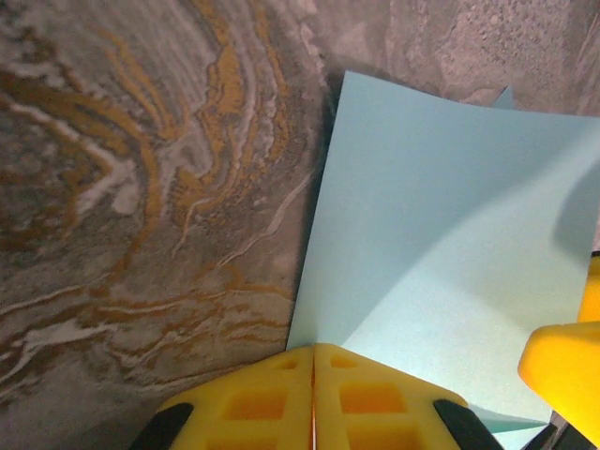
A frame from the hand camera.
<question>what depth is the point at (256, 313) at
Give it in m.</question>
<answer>0.077 metres or so.</answer>
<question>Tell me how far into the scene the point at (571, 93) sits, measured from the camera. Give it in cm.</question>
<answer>That's 14.5 centimetres.</answer>
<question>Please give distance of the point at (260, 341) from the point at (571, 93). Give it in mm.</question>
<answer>Best guess: 155 millimetres.</answer>
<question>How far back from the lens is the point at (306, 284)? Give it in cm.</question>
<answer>Its depth is about 8.3 centimetres.</answer>
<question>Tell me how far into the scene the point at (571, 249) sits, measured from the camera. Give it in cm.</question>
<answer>12.5 centimetres.</answer>
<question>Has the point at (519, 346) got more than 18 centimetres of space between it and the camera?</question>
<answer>no</answer>
